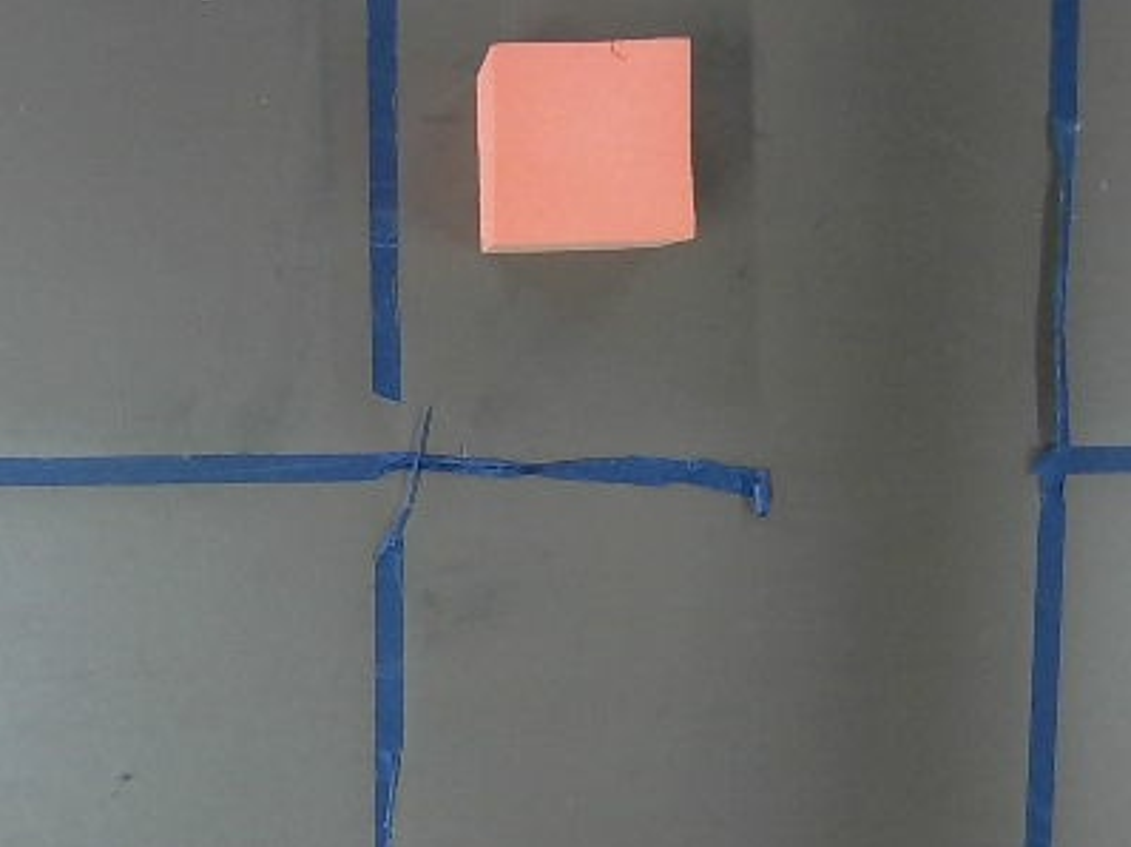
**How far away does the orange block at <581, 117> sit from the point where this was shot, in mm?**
397

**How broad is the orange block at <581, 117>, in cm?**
6.3

